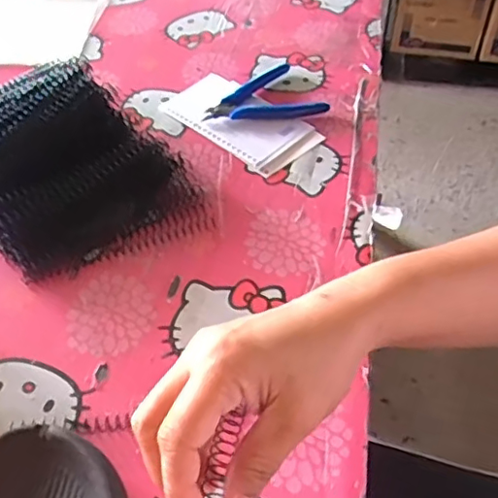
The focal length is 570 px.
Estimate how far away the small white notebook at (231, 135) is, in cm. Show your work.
Edges: (160, 106), (323, 140)
Real span parallel to the image plane ≈ 16.3 cm
Span in pixels = √((323 - 160)² + (140 - 106)²) = 167 px
Distance = focal length · real span / span in pixels = 570 · 16.3 / 167 = 55.6 cm
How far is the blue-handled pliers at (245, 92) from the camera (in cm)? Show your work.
Edges: (205, 112), (330, 106)
Real span parallel to the image plane ≈ 12.7 cm
Span in pixels = √((330 - 205)² + (112 - 106)²) = 125 px
Distance = focal length · real span / span in pixels = 570 · 12.7 / 125 = 57.9 cm
